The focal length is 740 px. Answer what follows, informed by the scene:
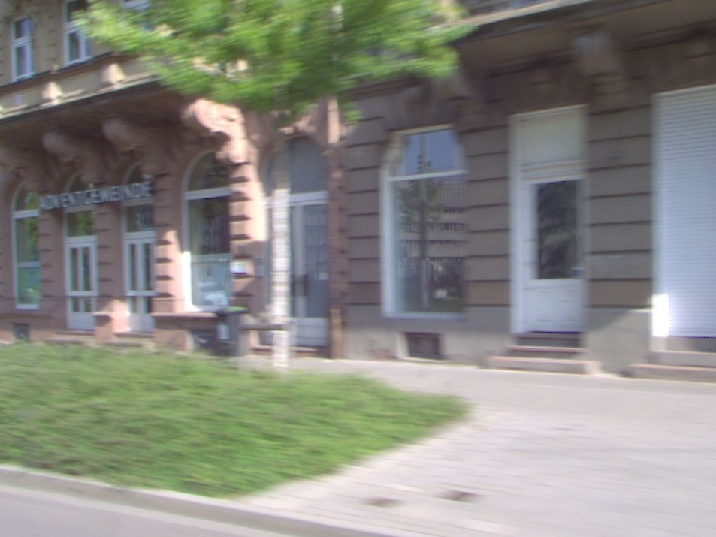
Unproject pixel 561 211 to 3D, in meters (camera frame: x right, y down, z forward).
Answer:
(5.80, -1.55, 20.77)

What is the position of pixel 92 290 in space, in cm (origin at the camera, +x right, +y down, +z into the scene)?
(-639, 53, 1824)

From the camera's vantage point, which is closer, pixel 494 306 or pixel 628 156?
pixel 628 156

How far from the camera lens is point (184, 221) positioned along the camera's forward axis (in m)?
16.3

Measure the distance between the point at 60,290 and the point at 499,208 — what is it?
1210 cm

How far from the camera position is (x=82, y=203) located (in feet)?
60.7

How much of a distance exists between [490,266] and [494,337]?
110 centimetres

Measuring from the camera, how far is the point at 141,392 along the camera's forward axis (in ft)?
23.7

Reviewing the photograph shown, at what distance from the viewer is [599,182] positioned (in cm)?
1055

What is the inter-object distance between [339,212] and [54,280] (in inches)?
354

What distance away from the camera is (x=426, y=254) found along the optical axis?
582 inches

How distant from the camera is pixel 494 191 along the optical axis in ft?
38.0

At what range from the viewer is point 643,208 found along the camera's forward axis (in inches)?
402

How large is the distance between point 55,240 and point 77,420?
13.2 meters

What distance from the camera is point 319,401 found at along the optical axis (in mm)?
7044

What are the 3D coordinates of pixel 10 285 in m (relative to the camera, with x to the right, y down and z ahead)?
(-9.22, 0.45, 20.15)

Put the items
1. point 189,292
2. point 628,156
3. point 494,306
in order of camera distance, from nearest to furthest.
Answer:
point 628,156 → point 494,306 → point 189,292

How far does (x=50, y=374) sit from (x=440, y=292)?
8.86 m

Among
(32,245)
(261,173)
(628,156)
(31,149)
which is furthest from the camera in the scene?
(32,245)

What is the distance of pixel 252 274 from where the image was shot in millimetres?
14742

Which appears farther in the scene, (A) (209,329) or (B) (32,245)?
(B) (32,245)

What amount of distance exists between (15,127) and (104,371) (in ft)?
40.4

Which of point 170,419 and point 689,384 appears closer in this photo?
point 170,419
